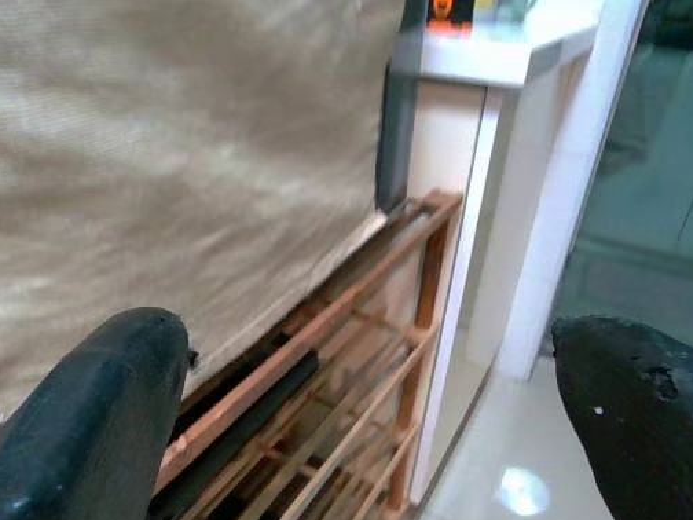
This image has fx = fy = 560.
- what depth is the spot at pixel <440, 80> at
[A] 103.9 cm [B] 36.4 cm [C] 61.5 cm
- C
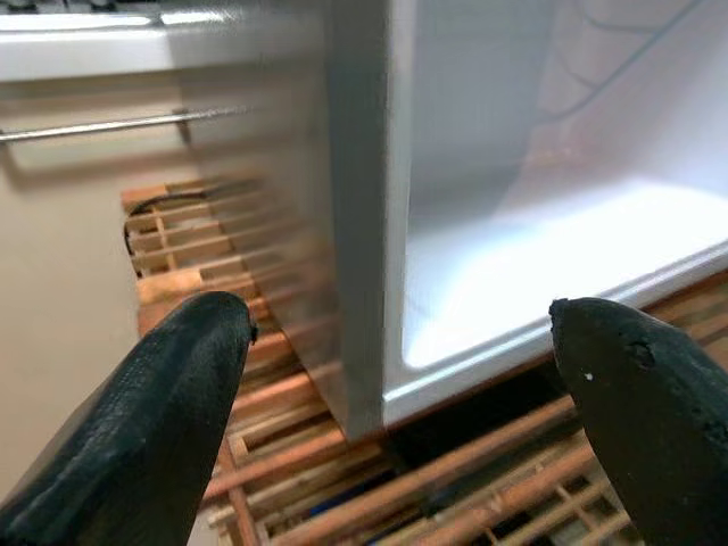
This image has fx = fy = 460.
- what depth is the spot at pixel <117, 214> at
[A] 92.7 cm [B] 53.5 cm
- B
